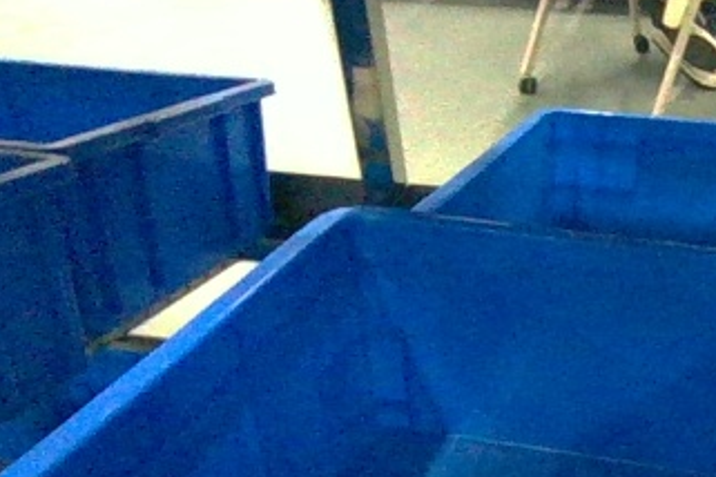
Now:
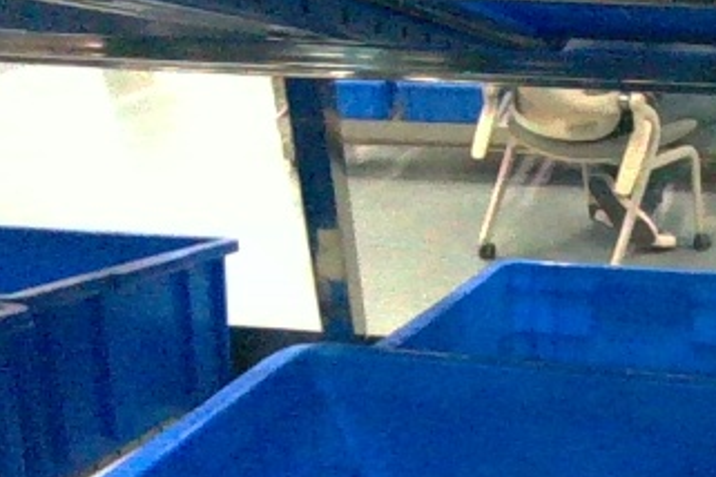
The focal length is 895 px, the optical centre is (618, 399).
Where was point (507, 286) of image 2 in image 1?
[550, 137]
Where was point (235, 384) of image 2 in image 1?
[279, 251]
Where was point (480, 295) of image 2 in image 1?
[523, 147]
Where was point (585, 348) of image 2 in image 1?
[628, 203]
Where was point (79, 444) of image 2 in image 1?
[128, 288]
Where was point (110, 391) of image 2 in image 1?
[155, 240]
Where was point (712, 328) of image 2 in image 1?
out of view
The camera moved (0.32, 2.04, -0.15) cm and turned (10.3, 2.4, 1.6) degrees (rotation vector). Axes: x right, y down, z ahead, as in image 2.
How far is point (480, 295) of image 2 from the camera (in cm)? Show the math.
Same point in image 1: (523, 147)
Lens distortion: small
Corrected for the turn = (523, 147) rotated by (-10.3, -2.4, -1.6) degrees = (484, 316)
Disparity in y = 316 − 295 = 21 px
Pixels from centre = 316 − 399 = -83 px
Depth = (focal length × move down − pixels from centre × move ahead) ÷ disparity = (895 × 2.04 − (-83) × (-0.15)) ÷ 21 = (1825.8 − 12.45) ÷ 21 = 1813.35 ÷ 21 = 86.3 cm
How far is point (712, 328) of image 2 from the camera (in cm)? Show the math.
Same point in image 1: out of view, so can't triangulate
Estimated depth ≈ 98.8 cm
